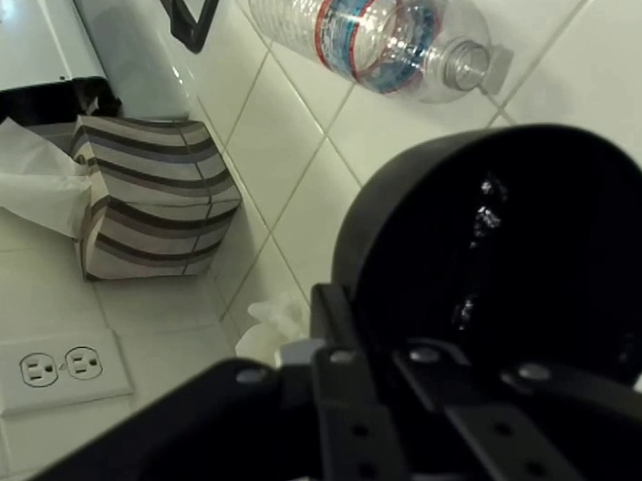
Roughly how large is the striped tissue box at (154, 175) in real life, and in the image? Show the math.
Real size: about 14.8 cm
Endpoints: (152, 122), (160, 275)
Size in the image = sqrt((160 - 152)^2 + (275 - 122)^2) = 153 px
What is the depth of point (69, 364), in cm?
57.8
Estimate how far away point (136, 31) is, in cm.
82.4
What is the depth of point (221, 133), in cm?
65.2
